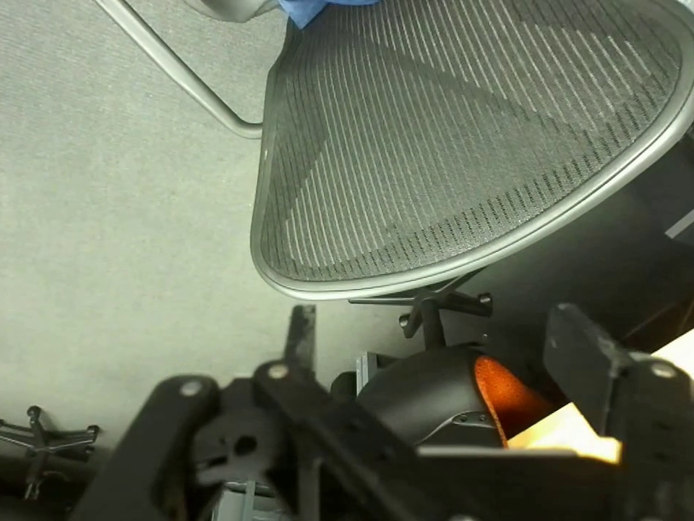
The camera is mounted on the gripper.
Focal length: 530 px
Range to point (321, 319)?
235.3 centimeters
Guess how far point (291, 256) is from the lens.
68.9 centimeters
How far back from the lens is point (292, 122)?
73.9 centimeters
Does the camera see point (528, 29) at a greater distance than point (192, 242)?
No
At what distance from the camera does point (644, 256) appear?
210.5 centimeters
Depth of point (376, 426) from the viewer?
9.4 centimeters
